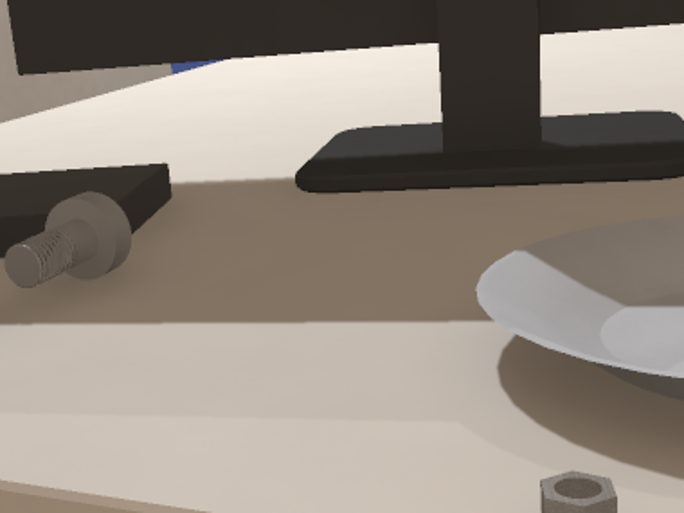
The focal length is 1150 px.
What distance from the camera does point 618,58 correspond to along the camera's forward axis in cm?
114.2

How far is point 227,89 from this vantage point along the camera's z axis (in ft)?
3.907

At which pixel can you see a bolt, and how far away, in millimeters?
(72,243), 491 millimeters

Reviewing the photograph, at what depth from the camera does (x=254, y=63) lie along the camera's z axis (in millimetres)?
1422

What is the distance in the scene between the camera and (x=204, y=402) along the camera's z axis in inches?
14.35

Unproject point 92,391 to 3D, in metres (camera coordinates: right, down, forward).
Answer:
(-0.083, 0.045, 0.380)

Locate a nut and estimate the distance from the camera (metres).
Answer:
[578,504], 0.268 metres

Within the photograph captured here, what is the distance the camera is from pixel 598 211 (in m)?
0.568

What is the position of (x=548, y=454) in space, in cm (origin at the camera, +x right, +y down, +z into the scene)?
(5.5, 5.3, 31.4)

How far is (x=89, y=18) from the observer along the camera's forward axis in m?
0.736

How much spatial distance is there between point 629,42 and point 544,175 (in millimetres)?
692

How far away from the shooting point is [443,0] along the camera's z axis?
0.669m

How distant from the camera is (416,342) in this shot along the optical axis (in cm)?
40.6
